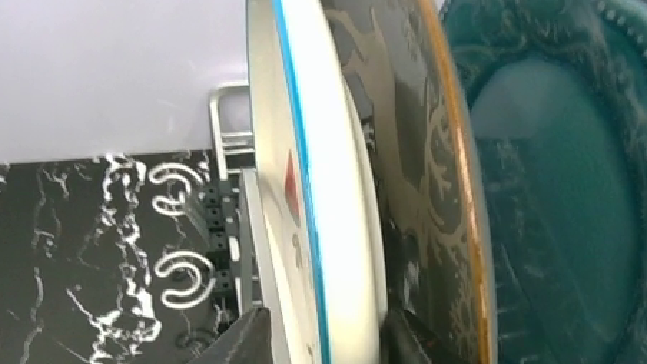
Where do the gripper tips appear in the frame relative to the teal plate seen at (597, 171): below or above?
In the frame, the gripper tips are below the teal plate seen at (597, 171).
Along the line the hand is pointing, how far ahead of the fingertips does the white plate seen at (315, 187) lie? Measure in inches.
To be level with the white plate seen at (315, 187), the gripper must still advance 0.3 inches.
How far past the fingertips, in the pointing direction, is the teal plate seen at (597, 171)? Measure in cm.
Counting only the direction the gripper points, the teal plate seen at (597, 171) is ahead of the jaw tips by 4.9 centimetres.
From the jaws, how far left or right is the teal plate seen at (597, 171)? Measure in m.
Measured left/right from the fingertips, the teal plate seen at (597, 171) sits 0.084 metres right.
